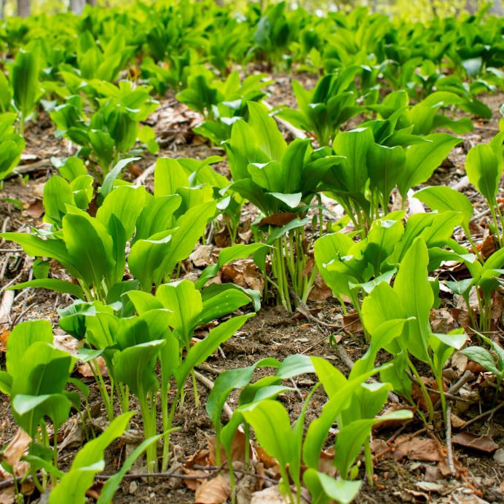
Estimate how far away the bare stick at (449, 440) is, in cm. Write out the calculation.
Edges: (446, 406), (452, 475)
True size ≈ 17.1 cm
Apparent size = √((452 − 446)² + (475 − 406)²) = 69 px
Focal length ≈ 600 px
Distance = focal length × true size ÷ apparent size = 600 × 17.1 ÷ 69 = 148.7 cm
